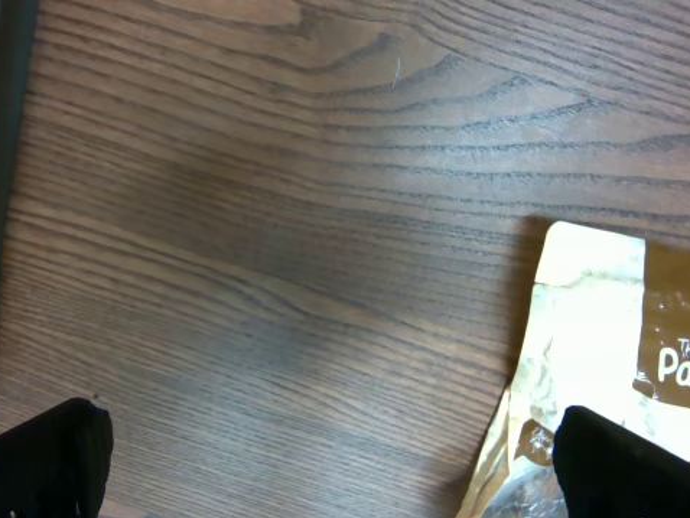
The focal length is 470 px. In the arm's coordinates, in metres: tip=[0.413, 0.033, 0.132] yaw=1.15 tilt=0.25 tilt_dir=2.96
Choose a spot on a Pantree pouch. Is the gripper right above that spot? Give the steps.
Pantree pouch: pixel (651, 347)
Going straight down, the gripper lands at: (344, 269)
Error right in the picture ≈ 0.128 m
Error up in the picture ≈ -0.021 m
Picture right, in the arm's axes = (cos(yaw), sin(yaw)) = (cos(1.15), sin(1.15)) = (0.408, 0.913)
Picture up, in the arm's axes = (-sin(yaw), cos(yaw)) = (-0.913, 0.408)
Move = error right · picture right + error up · picture up = 0.128 · (0.408, 0.913) + (-0.021) · (-0.913, 0.408) = (0.071, 0.108) m
New position = tip + move = (0.413, 0.033) + (0.071, 0.108) = (0.484, 0.141) m
Length of the move = √(0.071² + 0.108²) = 0.129 m
Lined up (within 0.02 m)? 0.129 ≥ 0.02, so no
